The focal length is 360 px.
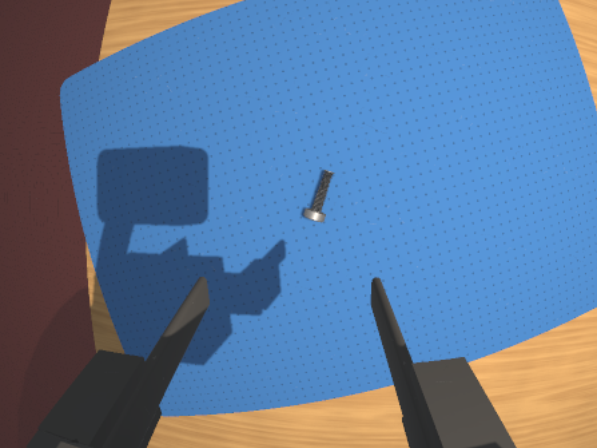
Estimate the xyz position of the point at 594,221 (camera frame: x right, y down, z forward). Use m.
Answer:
(0.315, 0.006, 0.293)

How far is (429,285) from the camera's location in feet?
1.06

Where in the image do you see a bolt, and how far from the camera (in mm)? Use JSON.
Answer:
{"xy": [319, 199], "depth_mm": 310}

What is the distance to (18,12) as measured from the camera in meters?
1.06

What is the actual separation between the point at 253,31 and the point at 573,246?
0.40 metres

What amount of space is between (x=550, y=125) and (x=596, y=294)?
0.20m

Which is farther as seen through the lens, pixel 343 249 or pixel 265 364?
pixel 265 364

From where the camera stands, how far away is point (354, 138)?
313 mm

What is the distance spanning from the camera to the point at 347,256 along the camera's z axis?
0.33 m

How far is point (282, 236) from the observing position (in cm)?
33.2

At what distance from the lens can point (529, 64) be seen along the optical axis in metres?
0.28

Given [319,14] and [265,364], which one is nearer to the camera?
[319,14]

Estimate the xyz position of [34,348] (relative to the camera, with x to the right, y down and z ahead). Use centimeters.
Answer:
(-117.4, 57.8, 124.6)

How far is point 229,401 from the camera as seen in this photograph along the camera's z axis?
1.197 ft

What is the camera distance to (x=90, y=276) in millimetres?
366

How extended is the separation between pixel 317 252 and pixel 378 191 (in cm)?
7.8

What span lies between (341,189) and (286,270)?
0.299 feet
